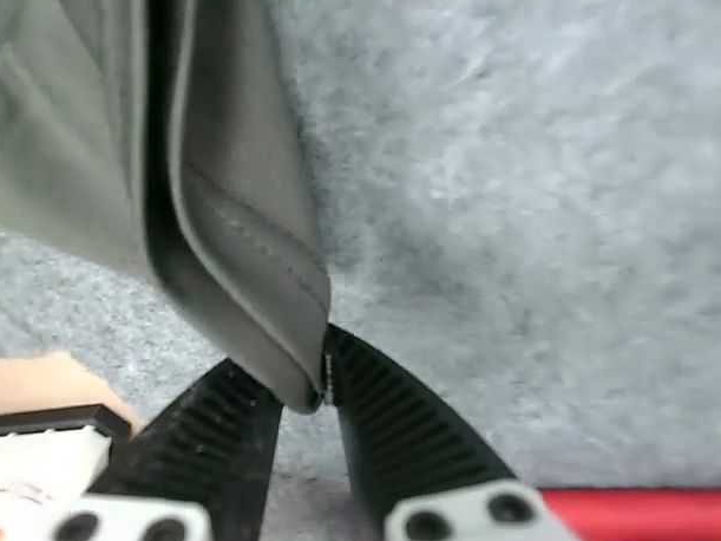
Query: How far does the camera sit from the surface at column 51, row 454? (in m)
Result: The depth is 0.169 meters.
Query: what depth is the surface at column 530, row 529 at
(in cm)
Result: I'd say 7.4 centimeters.
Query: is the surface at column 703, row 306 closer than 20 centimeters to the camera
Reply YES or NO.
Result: YES.
